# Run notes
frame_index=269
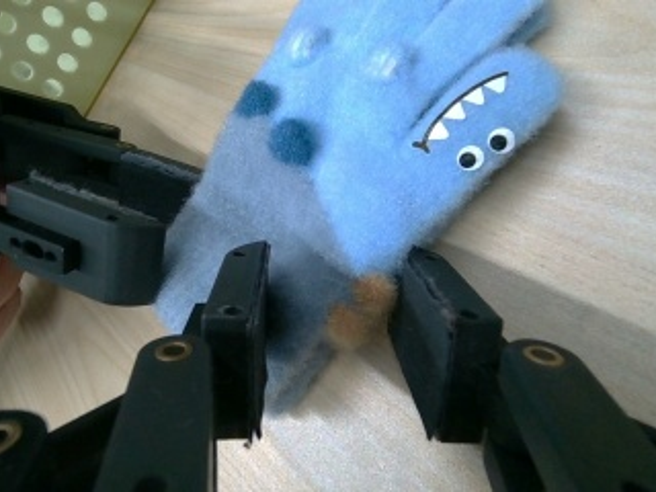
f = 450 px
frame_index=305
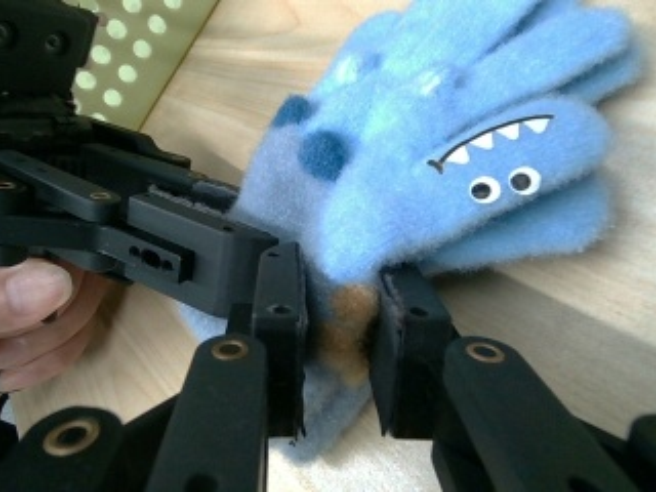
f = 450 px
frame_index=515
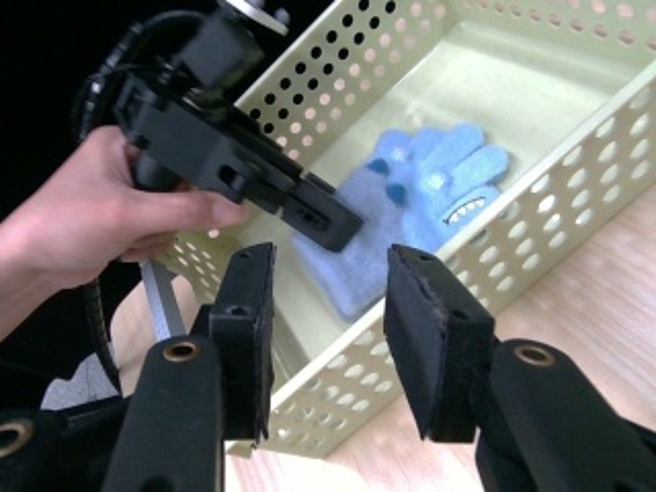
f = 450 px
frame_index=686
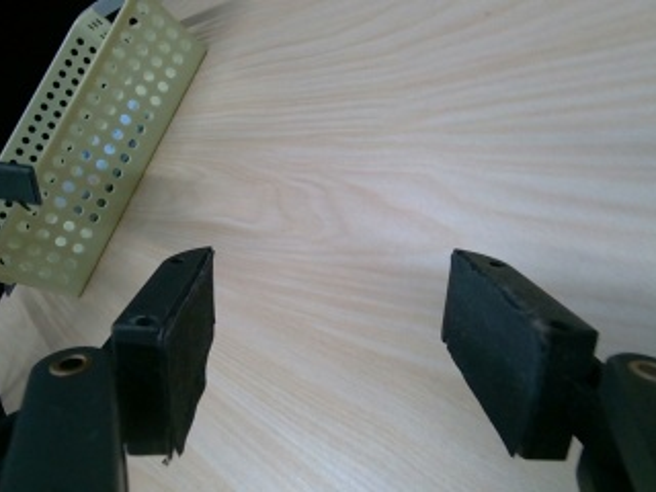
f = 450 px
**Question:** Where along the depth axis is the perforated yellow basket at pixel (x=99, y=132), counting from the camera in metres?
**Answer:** Roughly 0.36 m.

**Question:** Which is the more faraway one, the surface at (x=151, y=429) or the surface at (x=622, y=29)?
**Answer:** The surface at (x=622, y=29).

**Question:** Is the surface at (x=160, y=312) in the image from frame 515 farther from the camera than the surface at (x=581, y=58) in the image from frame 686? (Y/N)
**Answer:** Y.

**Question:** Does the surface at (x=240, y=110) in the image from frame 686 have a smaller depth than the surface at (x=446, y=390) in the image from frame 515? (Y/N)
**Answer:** N.

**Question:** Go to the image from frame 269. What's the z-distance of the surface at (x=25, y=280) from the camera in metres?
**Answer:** Roughly 0.22 m.

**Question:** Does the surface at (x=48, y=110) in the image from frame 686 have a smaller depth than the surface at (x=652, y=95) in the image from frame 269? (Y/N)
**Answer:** N.

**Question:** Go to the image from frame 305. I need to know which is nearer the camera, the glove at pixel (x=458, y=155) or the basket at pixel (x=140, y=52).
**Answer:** The glove.

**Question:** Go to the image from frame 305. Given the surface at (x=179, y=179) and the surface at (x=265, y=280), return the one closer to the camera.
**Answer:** The surface at (x=265, y=280).

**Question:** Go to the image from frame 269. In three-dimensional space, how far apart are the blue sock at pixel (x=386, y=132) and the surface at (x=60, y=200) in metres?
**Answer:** Roughly 0.08 m.

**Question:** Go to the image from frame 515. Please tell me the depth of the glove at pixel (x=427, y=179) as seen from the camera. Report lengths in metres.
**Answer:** Roughly 0.26 m.

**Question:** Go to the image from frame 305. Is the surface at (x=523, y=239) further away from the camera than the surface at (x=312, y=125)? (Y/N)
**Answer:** N.

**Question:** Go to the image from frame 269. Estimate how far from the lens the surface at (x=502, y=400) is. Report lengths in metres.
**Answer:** Roughly 0.07 m.

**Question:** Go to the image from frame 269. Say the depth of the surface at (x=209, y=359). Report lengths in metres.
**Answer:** Roughly 0.06 m.

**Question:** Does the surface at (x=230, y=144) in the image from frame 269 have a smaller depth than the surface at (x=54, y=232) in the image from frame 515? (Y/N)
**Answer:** Y.

